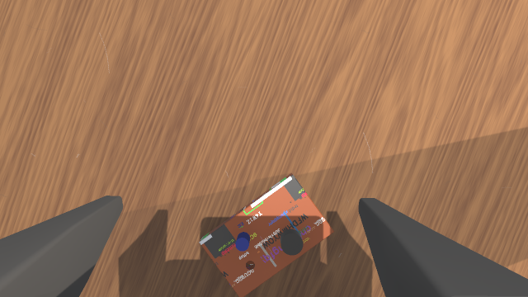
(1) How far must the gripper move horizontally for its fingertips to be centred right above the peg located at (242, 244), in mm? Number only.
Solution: 35
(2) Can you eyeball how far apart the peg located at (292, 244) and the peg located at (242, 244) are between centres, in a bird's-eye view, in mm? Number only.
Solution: 30
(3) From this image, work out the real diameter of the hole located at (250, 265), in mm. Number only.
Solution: 6
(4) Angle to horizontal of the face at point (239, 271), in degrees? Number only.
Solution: 0
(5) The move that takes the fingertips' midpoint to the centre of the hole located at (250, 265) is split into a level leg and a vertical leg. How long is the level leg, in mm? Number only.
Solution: 52
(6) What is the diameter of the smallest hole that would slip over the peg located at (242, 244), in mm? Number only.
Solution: 8
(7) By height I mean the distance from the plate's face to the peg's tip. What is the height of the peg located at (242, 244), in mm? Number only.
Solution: 13
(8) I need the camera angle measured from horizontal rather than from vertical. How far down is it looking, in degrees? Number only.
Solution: 89
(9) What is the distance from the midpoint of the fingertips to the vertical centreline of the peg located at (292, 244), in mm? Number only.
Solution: 44
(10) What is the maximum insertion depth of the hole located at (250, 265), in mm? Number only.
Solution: 9
